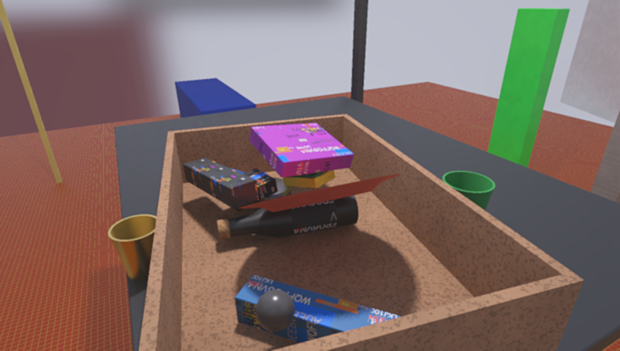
Question: I'd like the distance from the camera to the cup at (x=137, y=248).
Answer: The depth of the cup at (x=137, y=248) is 49.9 cm.

Question: Can you tell if the box at (x=221, y=182) is more than 42 cm away from the camera?
Answer: Yes.

Question: How far off is the point at (x=295, y=191) from whoever took this picture?
Answer: From the lens, the point at (x=295, y=191) is about 76.8 cm away.

Question: Depth comparison between the plate at (x=321, y=194) and the point at (x=244, y=129): which is farther?
Answer: Between the plate at (x=321, y=194) and the point at (x=244, y=129), the one lying at greater depth is the point at (x=244, y=129).

Question: What's the 3D distance the ball at (x=275, y=310) to the box at (x=221, y=182)?
Answer: The Euclidean distance from the ball at (x=275, y=310) to the box at (x=221, y=182) measures 26.5 cm.

Question: Say the depth of the point at (x=579, y=344).
Answer: The range from the camera to the point at (x=579, y=344) is 42.8 cm.

